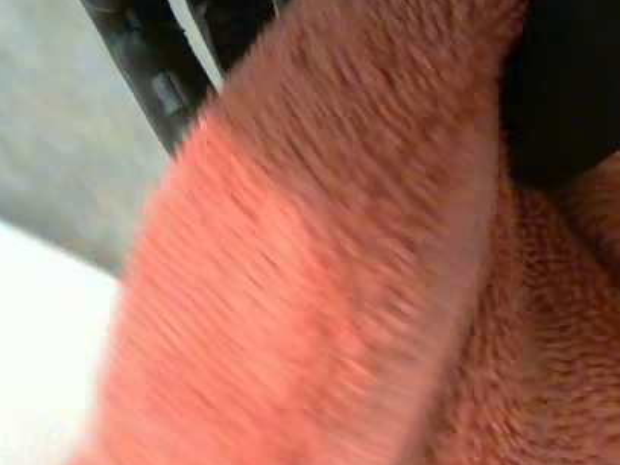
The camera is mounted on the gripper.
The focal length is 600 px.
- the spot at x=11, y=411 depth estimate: 0.346 meters.
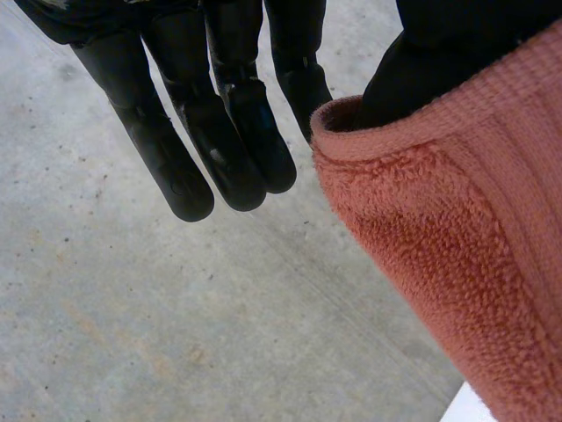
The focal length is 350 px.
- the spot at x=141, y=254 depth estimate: 0.666 meters.
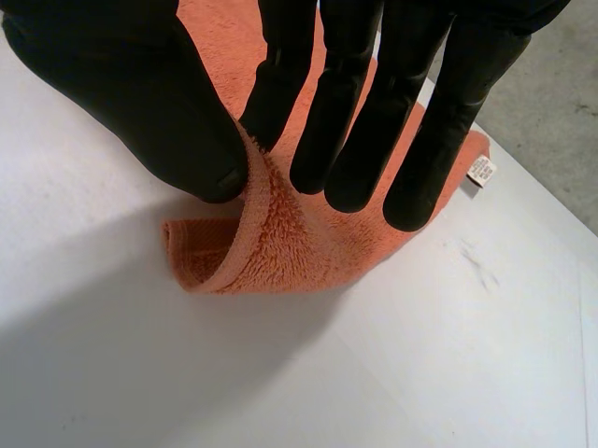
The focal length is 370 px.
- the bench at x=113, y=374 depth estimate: 0.112 meters.
